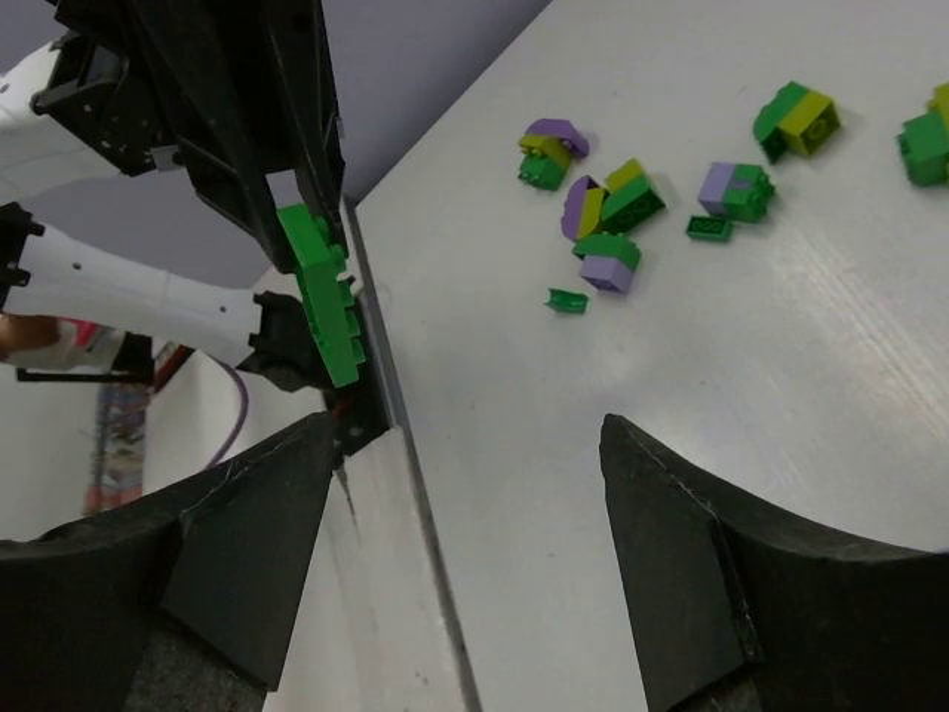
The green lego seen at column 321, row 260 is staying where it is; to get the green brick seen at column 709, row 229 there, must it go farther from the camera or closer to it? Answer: closer
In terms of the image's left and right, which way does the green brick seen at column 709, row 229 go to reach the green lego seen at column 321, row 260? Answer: left
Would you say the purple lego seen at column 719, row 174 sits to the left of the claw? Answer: no
